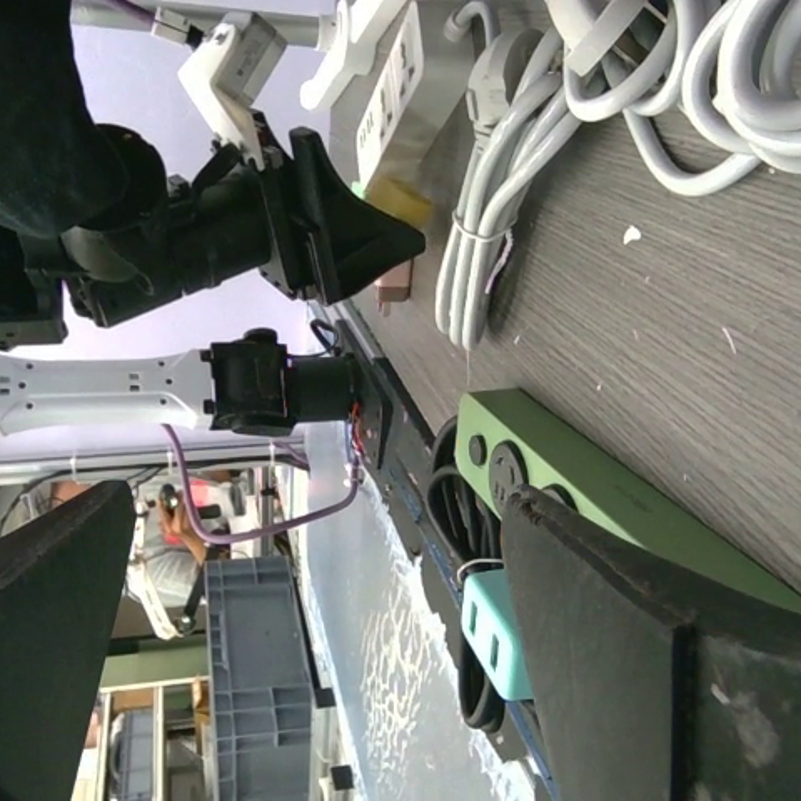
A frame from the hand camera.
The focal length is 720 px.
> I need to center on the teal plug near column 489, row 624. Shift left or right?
Right.
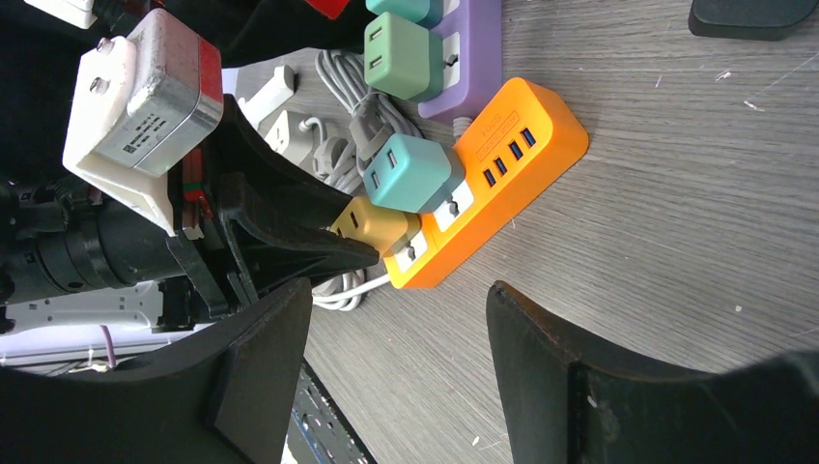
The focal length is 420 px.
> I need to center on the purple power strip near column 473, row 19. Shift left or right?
Right.
